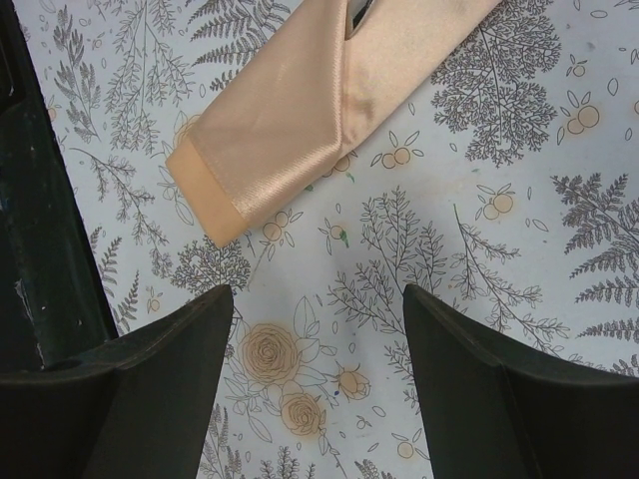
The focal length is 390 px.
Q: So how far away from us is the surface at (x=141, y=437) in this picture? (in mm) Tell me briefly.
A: 76 millimetres.
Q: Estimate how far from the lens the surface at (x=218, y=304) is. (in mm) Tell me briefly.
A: Maybe 129 millimetres.
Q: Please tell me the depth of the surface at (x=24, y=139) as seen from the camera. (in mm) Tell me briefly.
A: 313 millimetres.
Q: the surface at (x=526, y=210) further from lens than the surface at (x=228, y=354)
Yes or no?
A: No.
